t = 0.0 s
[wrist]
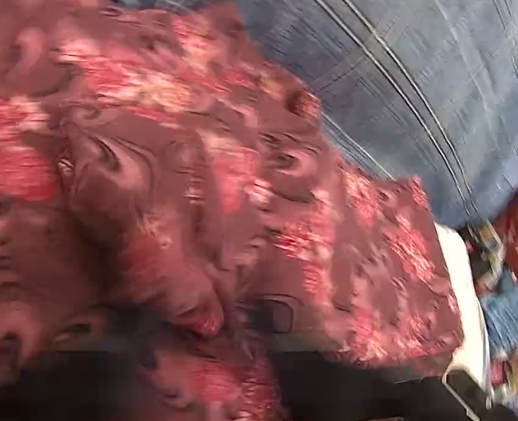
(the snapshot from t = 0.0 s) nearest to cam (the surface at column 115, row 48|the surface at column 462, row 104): The surface at column 115, row 48
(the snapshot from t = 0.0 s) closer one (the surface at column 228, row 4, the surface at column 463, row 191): The surface at column 228, row 4
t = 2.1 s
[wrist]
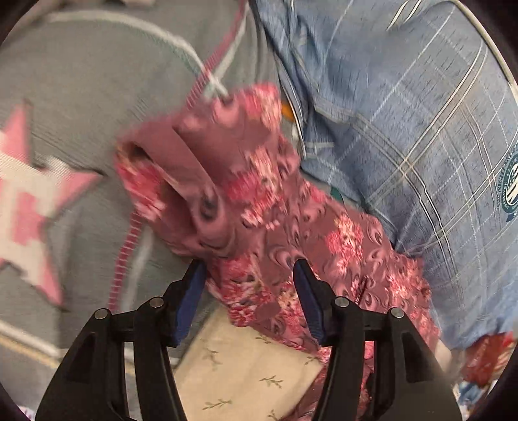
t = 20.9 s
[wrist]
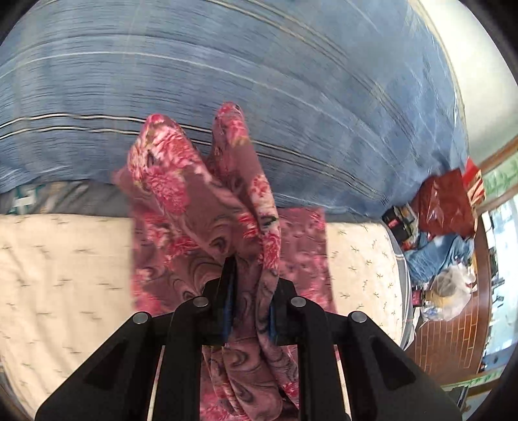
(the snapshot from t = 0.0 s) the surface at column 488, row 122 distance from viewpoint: 0.376 m
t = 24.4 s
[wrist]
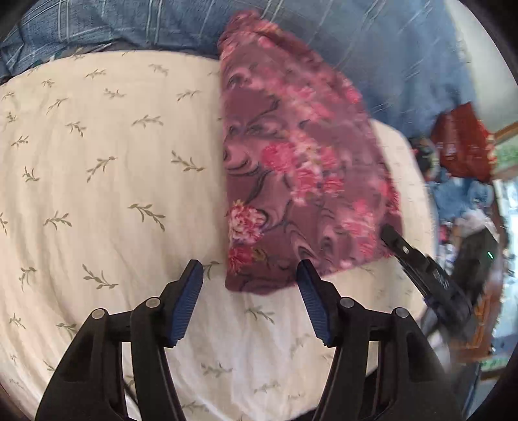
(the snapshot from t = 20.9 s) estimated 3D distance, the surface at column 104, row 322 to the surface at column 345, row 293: 0.374 m
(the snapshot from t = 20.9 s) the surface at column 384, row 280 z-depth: 0.368 m
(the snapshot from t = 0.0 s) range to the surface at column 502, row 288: 0.633 m
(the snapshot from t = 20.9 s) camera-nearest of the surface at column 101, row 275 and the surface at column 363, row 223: The surface at column 101, row 275
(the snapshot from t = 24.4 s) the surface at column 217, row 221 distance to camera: 0.139 m
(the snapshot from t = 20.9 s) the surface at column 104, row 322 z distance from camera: 0.148 m
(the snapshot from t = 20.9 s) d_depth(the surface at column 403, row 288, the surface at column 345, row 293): 0.082 m
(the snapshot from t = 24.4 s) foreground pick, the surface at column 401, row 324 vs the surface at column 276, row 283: The surface at column 401, row 324
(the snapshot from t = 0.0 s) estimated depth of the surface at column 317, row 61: 0.266 m
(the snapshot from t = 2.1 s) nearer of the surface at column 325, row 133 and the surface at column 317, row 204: The surface at column 317, row 204
